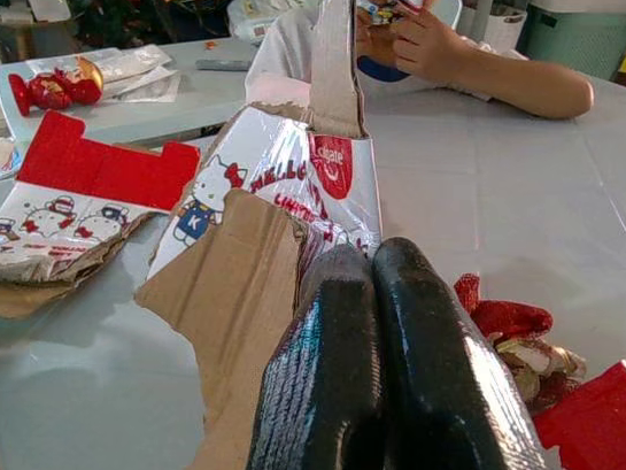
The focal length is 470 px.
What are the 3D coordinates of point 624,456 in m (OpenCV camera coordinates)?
(0.117, 0.083, 0.174)

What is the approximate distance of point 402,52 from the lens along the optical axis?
0.52 m

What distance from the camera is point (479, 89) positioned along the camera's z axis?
0.51m

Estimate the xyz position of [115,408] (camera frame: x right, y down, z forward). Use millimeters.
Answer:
(-85, 75, 204)

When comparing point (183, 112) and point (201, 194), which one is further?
point (183, 112)

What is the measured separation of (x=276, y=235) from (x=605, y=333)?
0.22 m

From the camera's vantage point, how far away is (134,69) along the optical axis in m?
1.20

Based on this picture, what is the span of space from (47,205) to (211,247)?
180 mm

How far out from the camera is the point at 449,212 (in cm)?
34.3

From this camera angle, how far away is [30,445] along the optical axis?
0.623ft

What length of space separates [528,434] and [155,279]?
0.14 meters

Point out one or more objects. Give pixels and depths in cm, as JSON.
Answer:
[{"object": "red wrapper", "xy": [623, 442], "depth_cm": 17.6}]

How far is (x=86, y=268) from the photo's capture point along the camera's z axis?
9.98 inches

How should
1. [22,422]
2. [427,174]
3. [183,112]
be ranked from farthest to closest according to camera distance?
[183,112], [427,174], [22,422]

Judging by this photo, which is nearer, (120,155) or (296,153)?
(296,153)

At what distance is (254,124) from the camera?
0.18 m

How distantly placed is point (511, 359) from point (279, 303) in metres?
0.12

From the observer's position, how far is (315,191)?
148 millimetres
